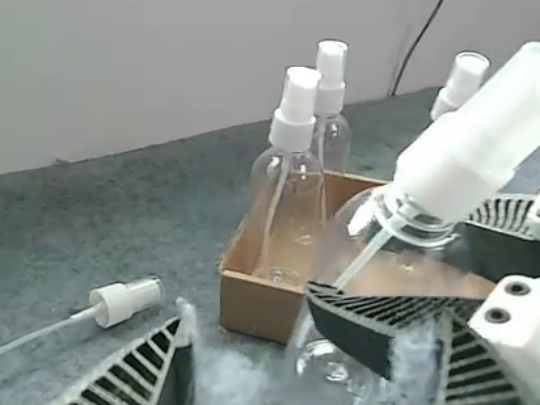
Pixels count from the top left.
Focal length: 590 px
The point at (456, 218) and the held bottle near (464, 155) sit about 1.9 centimetres from each other.
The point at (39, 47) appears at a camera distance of 45.6 centimetres.
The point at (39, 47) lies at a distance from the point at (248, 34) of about 20.0 centimetres.
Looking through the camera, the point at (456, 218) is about 15.3 centimetres away.
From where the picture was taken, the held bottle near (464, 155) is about 14.2 centimetres away.
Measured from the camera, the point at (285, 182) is 33.7 centimetres away.
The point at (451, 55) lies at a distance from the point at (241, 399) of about 60.1 centimetres.
